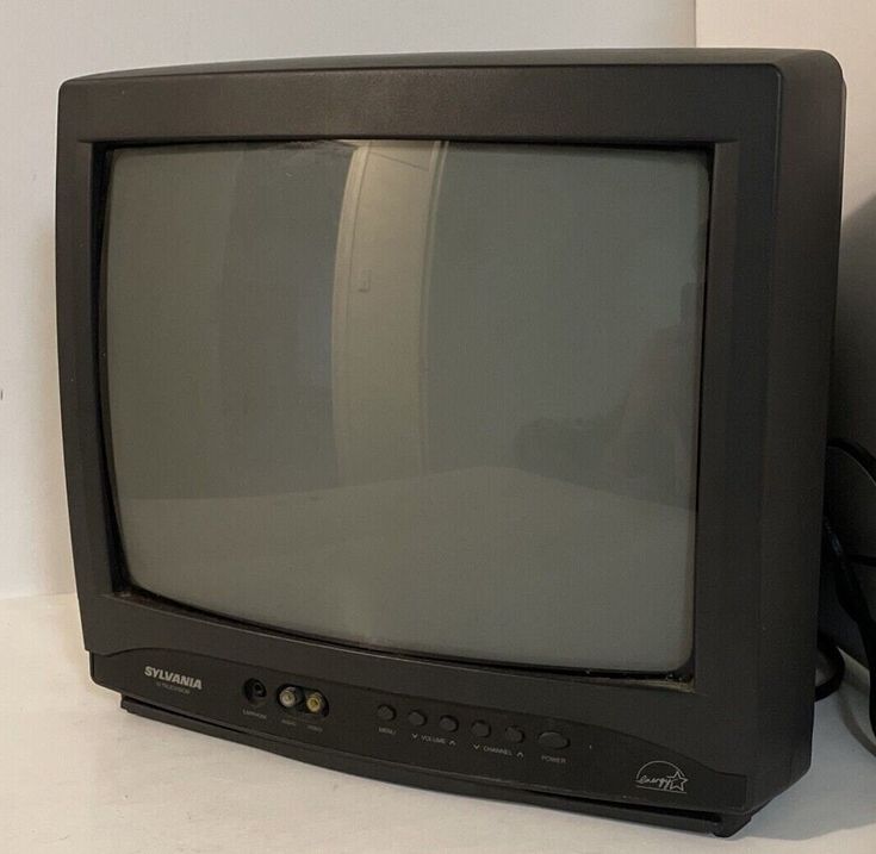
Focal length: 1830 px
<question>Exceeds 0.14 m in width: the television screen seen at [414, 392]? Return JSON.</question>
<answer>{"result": true}</answer>
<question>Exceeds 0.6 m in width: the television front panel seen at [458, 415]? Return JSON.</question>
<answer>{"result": false}</answer>
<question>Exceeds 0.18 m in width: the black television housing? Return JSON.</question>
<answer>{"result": true}</answer>
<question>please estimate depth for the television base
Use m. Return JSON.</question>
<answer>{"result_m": 0.859}</answer>
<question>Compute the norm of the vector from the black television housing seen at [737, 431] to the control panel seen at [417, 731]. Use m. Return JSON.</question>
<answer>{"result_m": 0.214}</answer>
